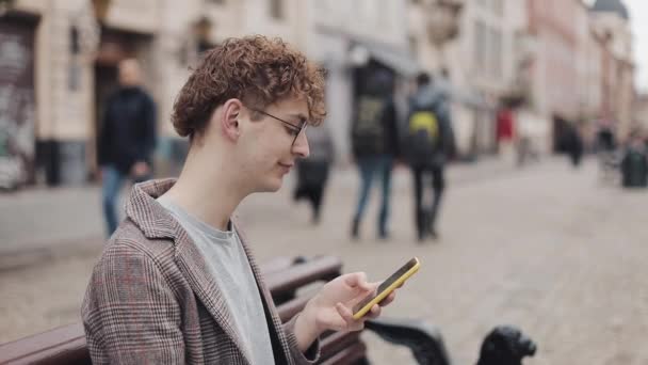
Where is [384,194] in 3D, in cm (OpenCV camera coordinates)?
(70, 14, 879)

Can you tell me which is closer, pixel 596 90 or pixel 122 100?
pixel 122 100

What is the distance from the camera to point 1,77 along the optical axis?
44.5 feet

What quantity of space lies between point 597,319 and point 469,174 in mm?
18939

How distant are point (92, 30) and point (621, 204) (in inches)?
426

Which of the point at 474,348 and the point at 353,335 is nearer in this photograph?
the point at 353,335

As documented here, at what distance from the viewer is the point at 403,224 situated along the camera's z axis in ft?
34.1

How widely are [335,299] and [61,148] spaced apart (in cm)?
1376

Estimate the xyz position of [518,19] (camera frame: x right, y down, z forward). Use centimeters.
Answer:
(1254, -1048, 4850)

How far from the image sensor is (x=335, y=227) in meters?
9.86

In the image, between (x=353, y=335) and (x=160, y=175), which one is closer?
(x=353, y=335)

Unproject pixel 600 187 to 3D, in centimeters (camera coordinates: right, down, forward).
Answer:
(710, 12, 1931)

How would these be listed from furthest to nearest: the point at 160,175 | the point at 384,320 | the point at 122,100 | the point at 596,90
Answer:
the point at 596,90 → the point at 160,175 → the point at 122,100 → the point at 384,320

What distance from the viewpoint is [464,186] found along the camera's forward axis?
18.8 meters

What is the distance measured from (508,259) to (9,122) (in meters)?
9.93

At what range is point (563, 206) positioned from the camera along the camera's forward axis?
1373 centimetres

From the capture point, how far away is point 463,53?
36156mm

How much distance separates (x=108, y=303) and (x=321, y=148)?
910 cm

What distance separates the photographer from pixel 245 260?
1773 mm

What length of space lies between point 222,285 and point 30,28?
1402 cm

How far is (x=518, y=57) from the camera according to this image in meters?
43.7

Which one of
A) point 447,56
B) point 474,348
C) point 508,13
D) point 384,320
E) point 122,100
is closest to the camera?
point 384,320

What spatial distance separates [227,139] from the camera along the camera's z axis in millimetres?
1559
